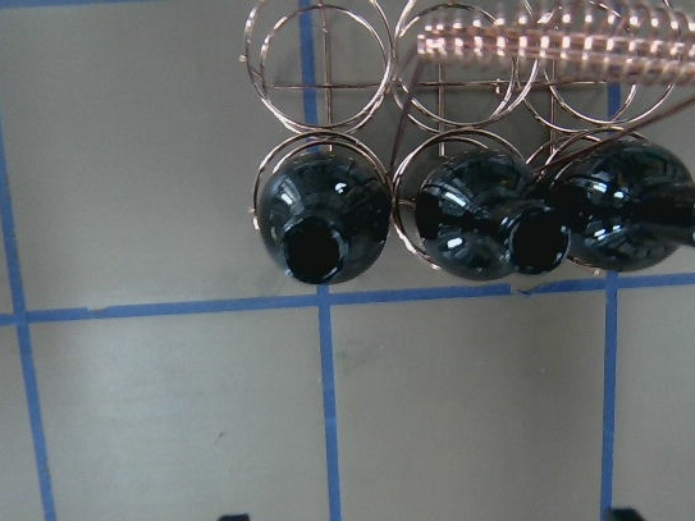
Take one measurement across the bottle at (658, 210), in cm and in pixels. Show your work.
True size ≈ 6.0 cm
Edges: (647, 142), (666, 256)
Apparent size = √((666 − 647)² + (256 − 142)²) = 116 px
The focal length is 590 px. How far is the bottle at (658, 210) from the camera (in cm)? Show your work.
Depth = focal length × true size / apparent size = 590 × 6.0 / 116 = 30.5 cm
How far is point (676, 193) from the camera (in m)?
0.259
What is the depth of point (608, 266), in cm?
32.5
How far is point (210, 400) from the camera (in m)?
0.492
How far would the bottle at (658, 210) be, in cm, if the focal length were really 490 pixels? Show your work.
Depth = focal length × true size / apparent size = 490 × 6.0 / 116 = 25.3 cm
